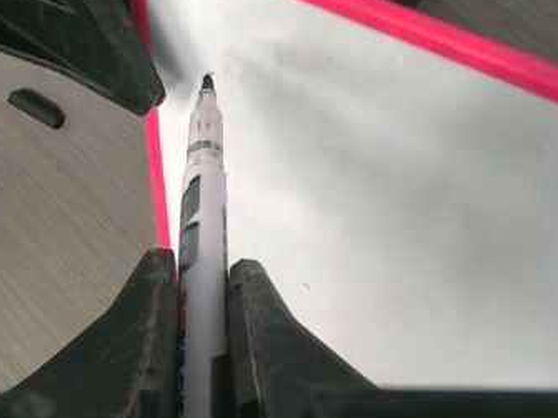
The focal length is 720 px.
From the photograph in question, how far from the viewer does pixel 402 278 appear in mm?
226

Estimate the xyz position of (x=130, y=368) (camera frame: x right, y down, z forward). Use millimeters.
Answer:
(-18, 20, 88)

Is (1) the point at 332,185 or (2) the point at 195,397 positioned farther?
(1) the point at 332,185

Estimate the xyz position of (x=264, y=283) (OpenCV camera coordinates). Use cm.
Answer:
(-0.3, 1.3, 12.6)

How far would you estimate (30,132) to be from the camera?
47.7 cm

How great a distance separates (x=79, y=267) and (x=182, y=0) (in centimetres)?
30.8

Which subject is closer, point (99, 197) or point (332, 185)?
point (332, 185)

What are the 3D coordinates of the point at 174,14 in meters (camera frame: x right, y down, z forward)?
(-0.030, -0.055, 0.201)

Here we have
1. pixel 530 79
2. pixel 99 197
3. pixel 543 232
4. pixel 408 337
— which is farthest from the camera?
pixel 99 197

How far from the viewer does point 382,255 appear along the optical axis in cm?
22.4

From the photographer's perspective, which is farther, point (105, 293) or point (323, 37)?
point (105, 293)

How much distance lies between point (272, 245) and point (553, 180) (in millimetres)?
94

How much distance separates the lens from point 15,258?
0.48 metres

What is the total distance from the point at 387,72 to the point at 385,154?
2.6cm

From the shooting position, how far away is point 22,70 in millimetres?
478

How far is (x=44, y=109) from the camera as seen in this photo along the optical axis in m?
0.46

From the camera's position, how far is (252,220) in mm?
237

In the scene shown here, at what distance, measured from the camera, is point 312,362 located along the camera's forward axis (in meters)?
0.09

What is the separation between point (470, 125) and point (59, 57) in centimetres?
11.5

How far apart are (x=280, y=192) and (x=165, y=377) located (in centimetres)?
13.1

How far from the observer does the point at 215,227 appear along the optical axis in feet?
0.47

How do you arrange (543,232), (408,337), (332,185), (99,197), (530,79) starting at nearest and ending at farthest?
(530,79)
(543,232)
(332,185)
(408,337)
(99,197)

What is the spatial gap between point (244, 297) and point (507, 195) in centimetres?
9.7
